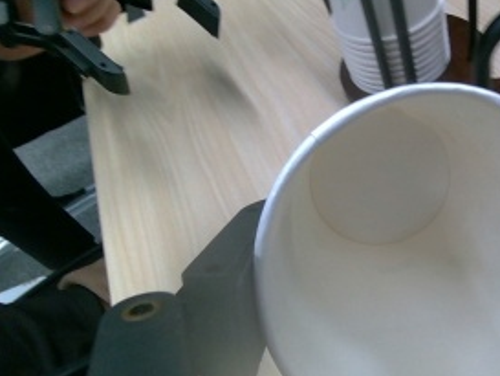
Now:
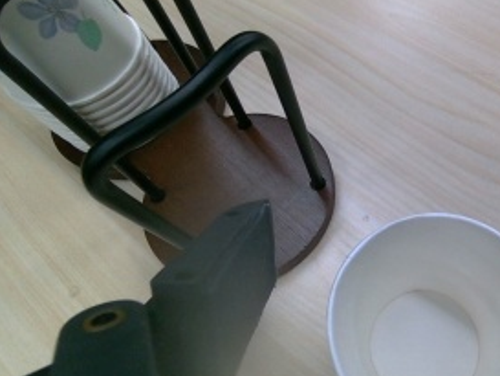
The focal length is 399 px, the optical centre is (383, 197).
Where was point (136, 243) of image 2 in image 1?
hidden
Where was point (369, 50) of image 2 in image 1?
out of view
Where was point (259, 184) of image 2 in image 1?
out of view
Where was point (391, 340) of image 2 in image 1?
out of view
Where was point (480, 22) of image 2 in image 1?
out of view
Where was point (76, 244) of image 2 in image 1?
hidden
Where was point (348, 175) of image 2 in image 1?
out of view
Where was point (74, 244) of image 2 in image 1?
hidden
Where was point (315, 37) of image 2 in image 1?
out of view
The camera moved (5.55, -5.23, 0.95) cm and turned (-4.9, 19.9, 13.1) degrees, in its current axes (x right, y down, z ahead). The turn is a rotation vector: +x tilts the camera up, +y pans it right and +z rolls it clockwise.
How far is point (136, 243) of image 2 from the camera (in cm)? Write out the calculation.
In image 1: hidden, so can't triangulate
Estimated depth: about 22.2 cm
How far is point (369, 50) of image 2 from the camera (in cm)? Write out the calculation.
In image 1: out of view, so can't triangulate
Estimated depth: about 28.2 cm
